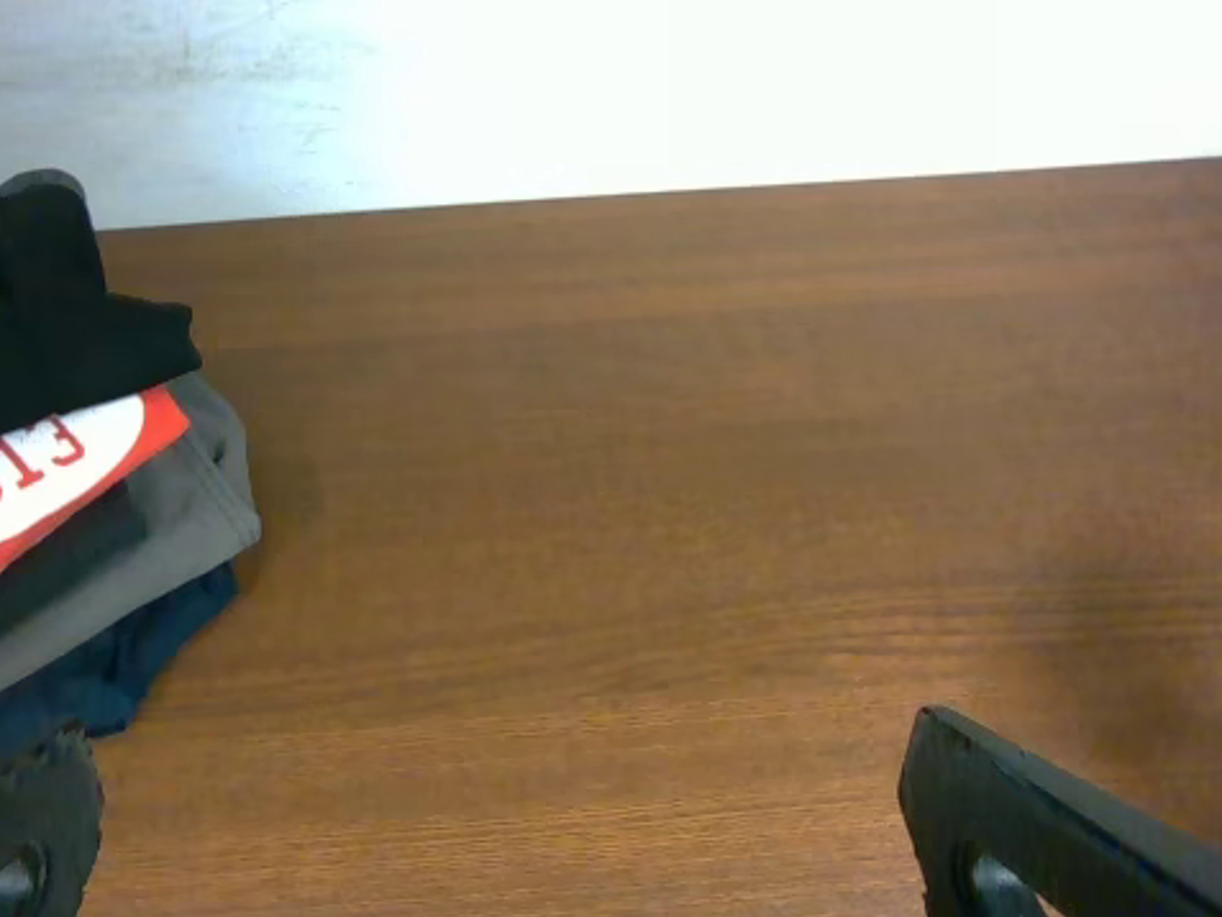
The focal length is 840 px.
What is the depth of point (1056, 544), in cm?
47.2
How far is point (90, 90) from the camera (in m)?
0.58
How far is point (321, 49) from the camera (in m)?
0.57
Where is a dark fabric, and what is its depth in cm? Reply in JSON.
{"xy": [85, 690], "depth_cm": 39.5}
